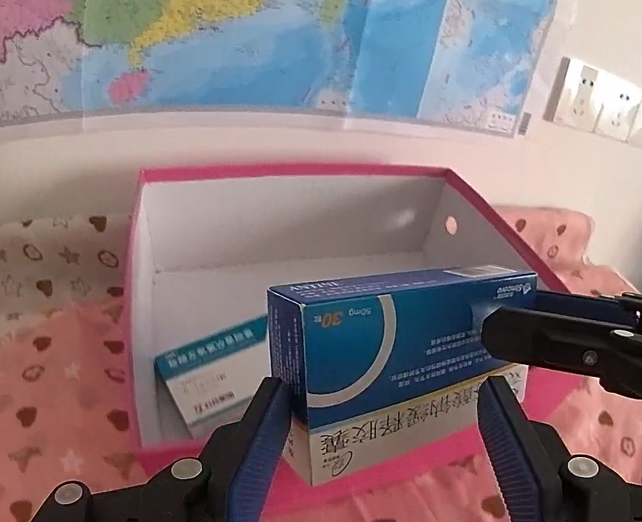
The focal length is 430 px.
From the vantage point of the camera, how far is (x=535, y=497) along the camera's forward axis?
0.208 feet

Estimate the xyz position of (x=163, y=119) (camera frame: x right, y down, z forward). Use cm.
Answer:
(-14.1, -12.3, 34.1)

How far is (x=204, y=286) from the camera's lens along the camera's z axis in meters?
0.376

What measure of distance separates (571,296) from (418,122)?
0.953 feet

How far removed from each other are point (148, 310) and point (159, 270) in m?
0.081

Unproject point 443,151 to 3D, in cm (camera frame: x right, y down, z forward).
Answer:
(12.9, -11.9, 43.4)

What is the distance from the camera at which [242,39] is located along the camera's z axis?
0.319 m

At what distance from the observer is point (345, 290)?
0.121 m

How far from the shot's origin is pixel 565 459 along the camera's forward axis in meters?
0.070

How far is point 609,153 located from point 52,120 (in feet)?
2.201

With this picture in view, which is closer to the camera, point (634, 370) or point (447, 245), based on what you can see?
point (634, 370)

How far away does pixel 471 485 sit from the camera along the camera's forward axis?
25.4 centimetres

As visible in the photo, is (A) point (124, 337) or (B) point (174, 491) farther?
(A) point (124, 337)

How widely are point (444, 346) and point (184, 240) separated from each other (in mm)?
294

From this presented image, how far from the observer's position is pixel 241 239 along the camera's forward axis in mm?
388

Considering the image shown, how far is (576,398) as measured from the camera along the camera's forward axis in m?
0.316

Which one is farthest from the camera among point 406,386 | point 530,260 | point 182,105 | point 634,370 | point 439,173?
point 439,173
